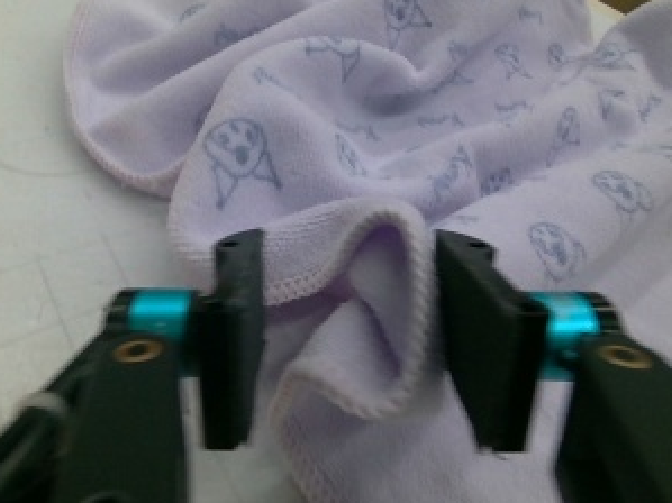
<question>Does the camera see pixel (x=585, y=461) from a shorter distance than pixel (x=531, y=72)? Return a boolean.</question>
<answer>True</answer>
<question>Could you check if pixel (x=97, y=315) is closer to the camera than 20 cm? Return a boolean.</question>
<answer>True</answer>
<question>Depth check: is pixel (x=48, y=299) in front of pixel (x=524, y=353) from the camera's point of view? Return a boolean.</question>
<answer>False</answer>
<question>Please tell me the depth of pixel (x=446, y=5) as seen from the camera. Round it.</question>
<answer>Approx. 24 cm.</answer>
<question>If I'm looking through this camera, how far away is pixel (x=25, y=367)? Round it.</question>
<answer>Approx. 12 cm.</answer>
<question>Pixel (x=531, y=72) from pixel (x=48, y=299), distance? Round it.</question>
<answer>Approx. 28 cm.</answer>
